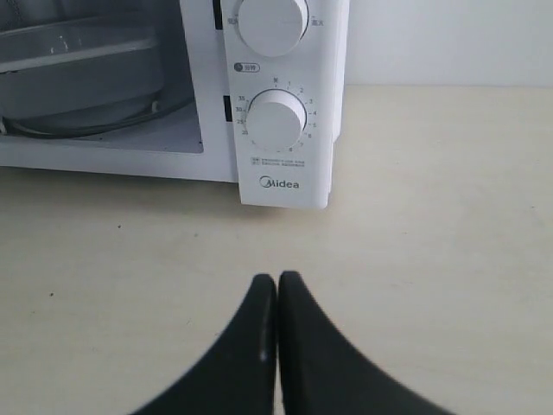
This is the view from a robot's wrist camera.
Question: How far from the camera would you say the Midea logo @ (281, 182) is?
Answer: It's roughly 36.2 cm from the lens.

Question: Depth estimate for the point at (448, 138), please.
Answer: The point at (448, 138) sits about 50.5 cm away.

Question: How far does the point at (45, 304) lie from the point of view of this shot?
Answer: Somewhere near 33.0 cm.

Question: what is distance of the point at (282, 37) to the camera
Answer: The camera is 28.3 cm from the point at (282, 37).

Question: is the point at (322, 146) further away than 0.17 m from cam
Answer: Yes.

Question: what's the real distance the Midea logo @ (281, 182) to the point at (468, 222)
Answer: Best guess: 17.3 cm.

